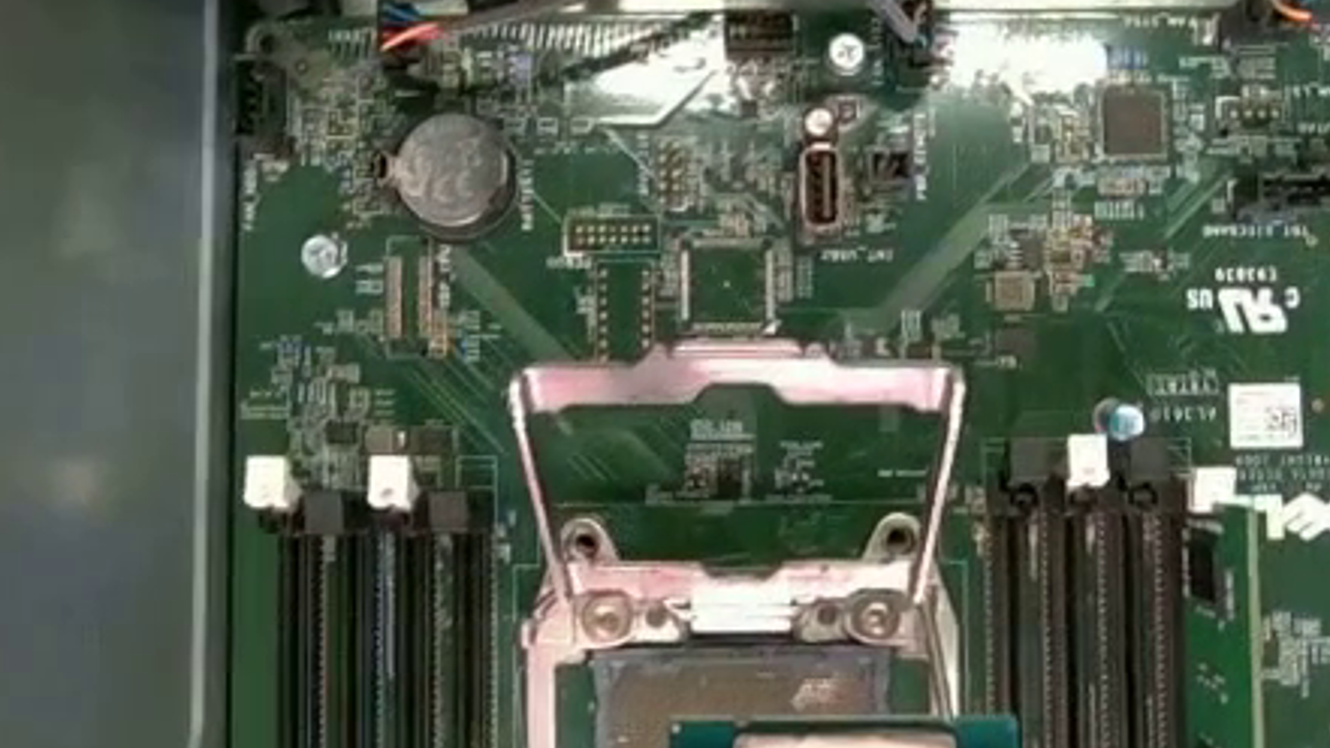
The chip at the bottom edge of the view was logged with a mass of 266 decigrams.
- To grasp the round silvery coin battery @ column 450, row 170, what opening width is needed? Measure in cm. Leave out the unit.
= 2
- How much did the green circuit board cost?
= The photo doesn't show what the board cost, so I can't tell.
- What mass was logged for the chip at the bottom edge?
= It was logged at 266 decigrams.
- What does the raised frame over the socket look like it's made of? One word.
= Metal
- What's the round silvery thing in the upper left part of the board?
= It's a coin cell battery sitting in its holder.
